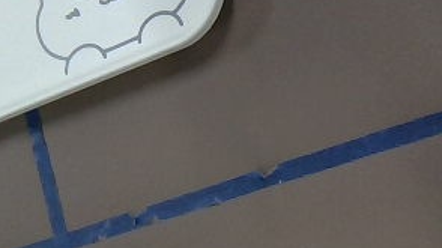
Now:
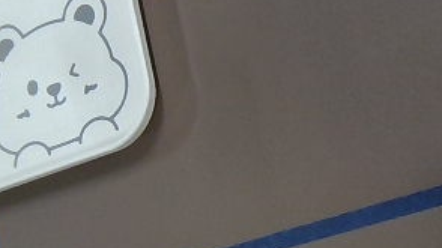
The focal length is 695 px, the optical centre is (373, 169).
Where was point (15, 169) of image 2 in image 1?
[66, 75]
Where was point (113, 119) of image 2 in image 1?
[177, 13]
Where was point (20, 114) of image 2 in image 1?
[69, 14]
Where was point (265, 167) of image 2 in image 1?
[357, 59]
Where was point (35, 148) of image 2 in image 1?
[88, 51]
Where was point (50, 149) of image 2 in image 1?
[105, 51]
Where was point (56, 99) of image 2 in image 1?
out of view
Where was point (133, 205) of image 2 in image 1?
[203, 109]
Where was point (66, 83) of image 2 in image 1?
out of view
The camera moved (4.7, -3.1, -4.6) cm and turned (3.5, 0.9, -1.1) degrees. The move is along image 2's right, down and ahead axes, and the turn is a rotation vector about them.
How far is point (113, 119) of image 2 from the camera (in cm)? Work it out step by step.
Same point in image 1: (177, 13)
Lens distortion: small
Without the rotation = (177, 13) rotated by (-3.5, -0.9, 1.1) degrees = (170, 53)
Disparity in y = 53 − 119 = -66 px
Pixels from centre = 53 − 169 = -116 px
Depth = (focal length × move down − pixels from centre × move ahead) ÷ disparity = (695 × (-3.1) − (-116) × (-4.6)) ÷ (-66) = (-2154.5 − 533.6) ÷ (-66) = -2688.1 ÷ (-66) = 40.7 cm
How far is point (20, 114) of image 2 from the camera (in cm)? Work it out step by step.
Same point in image 1: (69, 14)
Lens distortion: small
Without the rotation = (69, 14) rotated by (-3.5, -0.9, 1.1) degrees = (62, 51)
Disparity in y = 51 − 114 = -63 px
Pixels from centre = 51 − 169 = -118 px
Depth = (focal length × move down − pixels from centre × move ahead) ÷ disparity = (695 × (-3.1) − (-118) × (-4.6)) ÷ (-63) = (-2154.5 − 542.8) ÷ (-63) = -2697.3 ÷ (-63) = 42.8 cm
